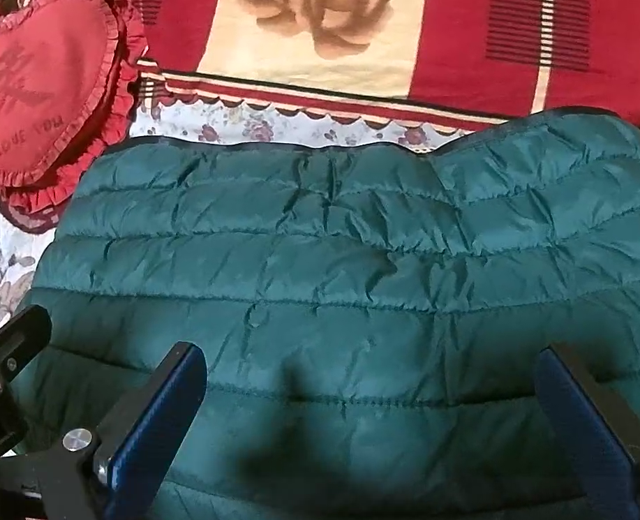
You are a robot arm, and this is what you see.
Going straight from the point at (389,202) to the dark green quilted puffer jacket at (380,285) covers 0.063 metres.
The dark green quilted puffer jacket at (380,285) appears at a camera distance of 0.191 metres.
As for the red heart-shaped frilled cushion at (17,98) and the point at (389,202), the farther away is the red heart-shaped frilled cushion at (17,98).
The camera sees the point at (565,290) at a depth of 0.172 metres.
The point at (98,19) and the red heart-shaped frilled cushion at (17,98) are 0.170 metres apart.
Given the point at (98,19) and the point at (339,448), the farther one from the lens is the point at (98,19).
